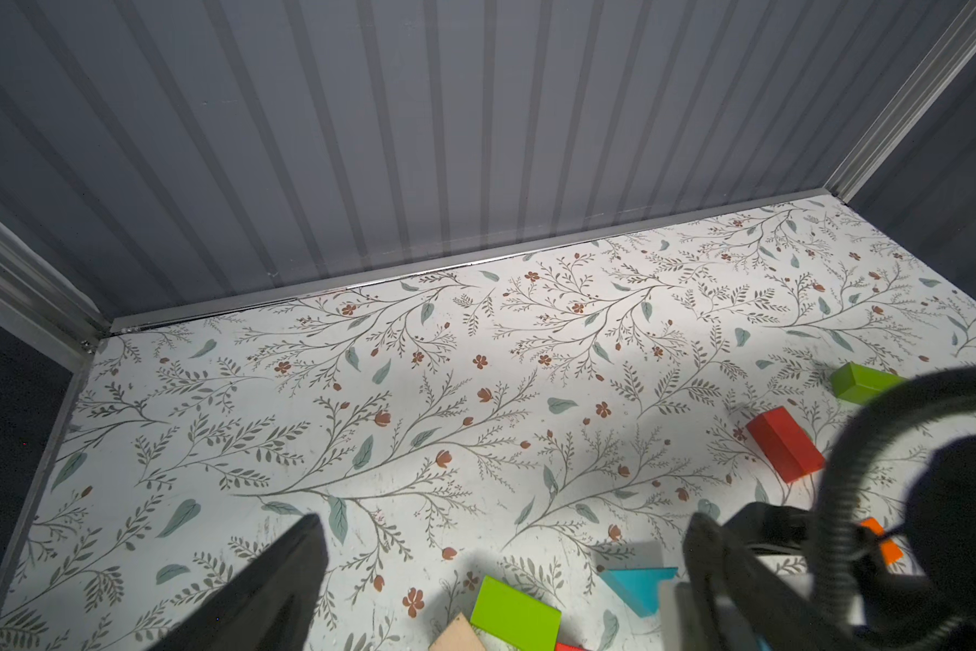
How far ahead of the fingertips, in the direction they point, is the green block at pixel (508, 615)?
0.080 m

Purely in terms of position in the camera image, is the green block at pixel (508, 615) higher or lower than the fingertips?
lower

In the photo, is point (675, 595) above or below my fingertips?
below

